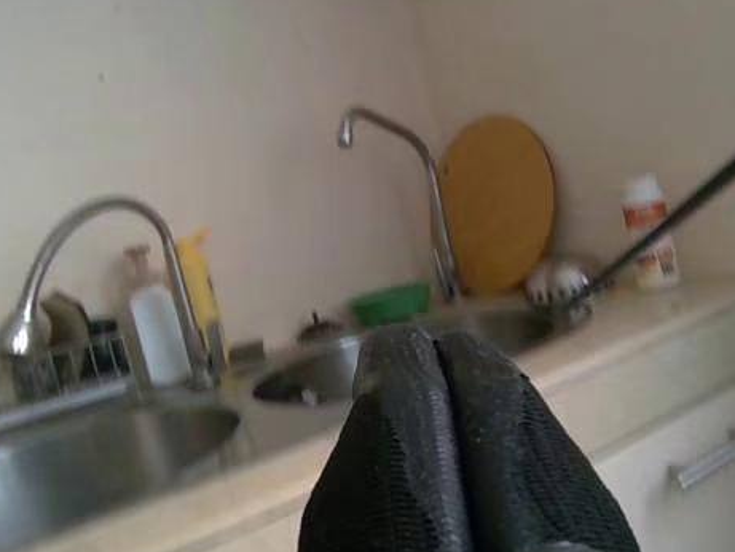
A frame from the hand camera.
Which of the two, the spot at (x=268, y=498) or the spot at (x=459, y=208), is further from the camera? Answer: the spot at (x=459, y=208)
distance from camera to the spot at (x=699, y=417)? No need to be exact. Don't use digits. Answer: six hundred ten millimetres
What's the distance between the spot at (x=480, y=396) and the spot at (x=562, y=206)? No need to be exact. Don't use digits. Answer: nine hundred twenty-eight millimetres
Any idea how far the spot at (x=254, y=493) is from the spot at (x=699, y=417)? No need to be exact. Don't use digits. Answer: four hundred thirty-five millimetres
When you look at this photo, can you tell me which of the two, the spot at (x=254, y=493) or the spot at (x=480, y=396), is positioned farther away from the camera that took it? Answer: the spot at (x=254, y=493)
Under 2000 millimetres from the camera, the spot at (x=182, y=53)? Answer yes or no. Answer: yes
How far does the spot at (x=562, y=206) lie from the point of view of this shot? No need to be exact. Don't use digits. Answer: nine hundred fifty-one millimetres
